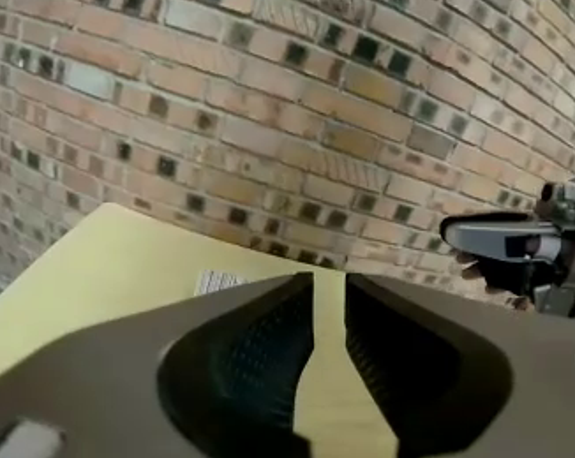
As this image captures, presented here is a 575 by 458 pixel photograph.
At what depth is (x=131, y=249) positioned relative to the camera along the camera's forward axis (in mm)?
513

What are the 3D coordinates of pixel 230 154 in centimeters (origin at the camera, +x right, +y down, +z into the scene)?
(-11.8, -14.7, 51.9)

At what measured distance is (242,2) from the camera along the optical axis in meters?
0.353

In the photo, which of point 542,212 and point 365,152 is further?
point 365,152

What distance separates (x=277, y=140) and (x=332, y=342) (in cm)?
40.4

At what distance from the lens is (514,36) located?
348 mm

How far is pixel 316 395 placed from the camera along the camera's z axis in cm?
41.2

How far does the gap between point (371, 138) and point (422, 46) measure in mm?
216

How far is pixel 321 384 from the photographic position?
0.430 m

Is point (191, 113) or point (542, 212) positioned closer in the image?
point (542, 212)

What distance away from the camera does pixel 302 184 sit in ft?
1.819

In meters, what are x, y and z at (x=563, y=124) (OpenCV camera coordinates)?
(0.756, -0.233, 0.459)

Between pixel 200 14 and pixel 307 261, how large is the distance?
58.9 centimetres

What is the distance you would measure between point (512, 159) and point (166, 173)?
2.739 ft

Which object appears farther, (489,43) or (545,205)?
(489,43)

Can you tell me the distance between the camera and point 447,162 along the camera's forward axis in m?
0.526

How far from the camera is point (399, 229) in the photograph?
2.051 ft
